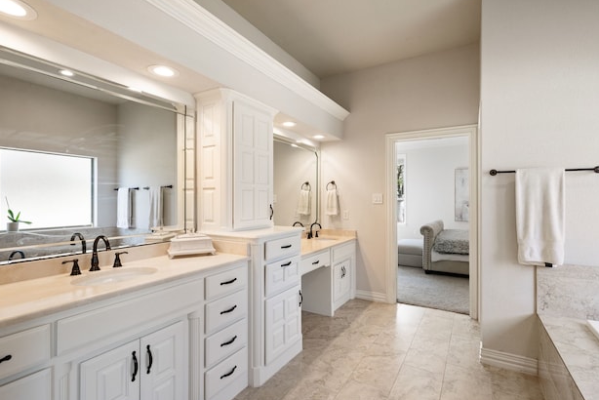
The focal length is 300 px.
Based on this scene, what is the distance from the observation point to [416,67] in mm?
3578

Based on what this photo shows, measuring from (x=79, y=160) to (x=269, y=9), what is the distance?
202cm

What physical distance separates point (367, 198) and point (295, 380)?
2.33 m

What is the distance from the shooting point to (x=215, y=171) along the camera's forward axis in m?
2.28

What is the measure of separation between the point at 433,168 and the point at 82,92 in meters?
6.61

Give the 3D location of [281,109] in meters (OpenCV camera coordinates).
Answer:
(-0.17, -0.83, 2.77)

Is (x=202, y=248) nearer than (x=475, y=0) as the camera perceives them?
Yes

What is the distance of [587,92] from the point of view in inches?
83.1

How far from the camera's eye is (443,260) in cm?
494

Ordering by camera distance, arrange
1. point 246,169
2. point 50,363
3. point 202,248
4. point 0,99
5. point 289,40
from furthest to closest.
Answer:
point 289,40
point 246,169
point 202,248
point 0,99
point 50,363

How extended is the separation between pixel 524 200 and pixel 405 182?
500cm

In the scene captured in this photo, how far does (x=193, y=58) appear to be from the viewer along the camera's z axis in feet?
6.22

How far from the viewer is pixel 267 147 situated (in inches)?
105

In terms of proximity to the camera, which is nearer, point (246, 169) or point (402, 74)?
point (246, 169)

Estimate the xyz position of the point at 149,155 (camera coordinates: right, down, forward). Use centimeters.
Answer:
(-106, -32, 212)

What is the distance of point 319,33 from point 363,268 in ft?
9.12

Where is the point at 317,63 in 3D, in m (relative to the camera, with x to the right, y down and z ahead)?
(0.22, -1.70, 3.75)

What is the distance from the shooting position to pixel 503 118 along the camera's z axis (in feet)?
7.52

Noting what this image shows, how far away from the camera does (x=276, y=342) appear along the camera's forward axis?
2238 millimetres

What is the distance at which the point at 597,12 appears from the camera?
2.09m

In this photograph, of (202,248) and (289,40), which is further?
(289,40)

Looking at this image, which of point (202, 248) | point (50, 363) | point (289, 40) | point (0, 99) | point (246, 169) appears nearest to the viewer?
point (50, 363)

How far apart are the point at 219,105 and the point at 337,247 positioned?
1.99m
